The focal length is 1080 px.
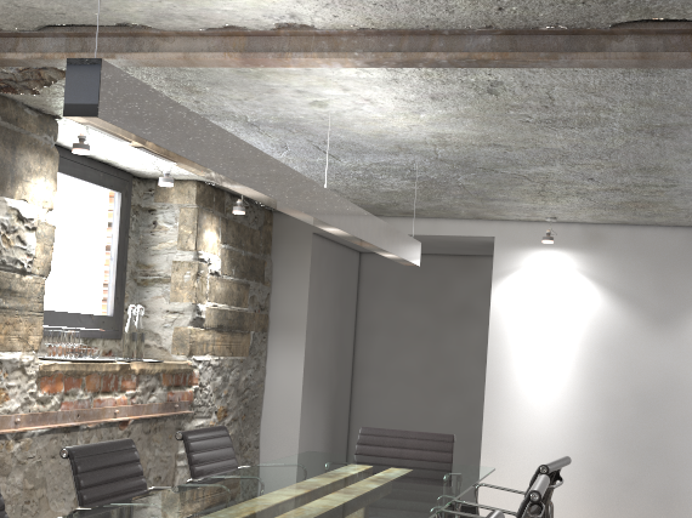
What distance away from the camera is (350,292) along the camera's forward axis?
8715mm

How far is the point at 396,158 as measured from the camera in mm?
5242

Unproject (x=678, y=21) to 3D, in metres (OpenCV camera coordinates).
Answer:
(0.92, -0.65, 3.00)

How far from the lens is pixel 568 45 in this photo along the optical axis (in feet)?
10.0

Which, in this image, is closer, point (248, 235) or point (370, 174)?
point (370, 174)

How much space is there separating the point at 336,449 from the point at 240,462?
1.45 metres

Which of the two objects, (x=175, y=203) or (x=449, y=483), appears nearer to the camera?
(x=449, y=483)

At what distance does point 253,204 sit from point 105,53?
12.8ft

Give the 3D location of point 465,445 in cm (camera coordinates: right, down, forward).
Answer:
(97, 151, 858)

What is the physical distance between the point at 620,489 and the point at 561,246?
5.42ft

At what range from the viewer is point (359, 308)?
29.3ft

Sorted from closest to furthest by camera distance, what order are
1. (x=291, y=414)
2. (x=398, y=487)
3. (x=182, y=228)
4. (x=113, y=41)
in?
(x=113, y=41) → (x=398, y=487) → (x=182, y=228) → (x=291, y=414)

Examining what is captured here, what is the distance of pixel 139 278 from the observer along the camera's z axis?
6.47 m

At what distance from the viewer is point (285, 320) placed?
7.64 meters

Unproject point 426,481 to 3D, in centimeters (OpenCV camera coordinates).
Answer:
(32, 89, 424)

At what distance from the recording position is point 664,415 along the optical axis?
691 cm

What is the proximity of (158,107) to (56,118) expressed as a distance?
2.71 meters

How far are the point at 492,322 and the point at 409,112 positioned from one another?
129 inches

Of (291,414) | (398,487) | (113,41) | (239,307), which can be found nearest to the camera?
(113,41)

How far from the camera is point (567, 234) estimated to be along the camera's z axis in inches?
283

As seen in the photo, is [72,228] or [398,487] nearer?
[398,487]

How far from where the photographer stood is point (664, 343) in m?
6.96

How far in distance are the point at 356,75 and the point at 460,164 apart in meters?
1.66
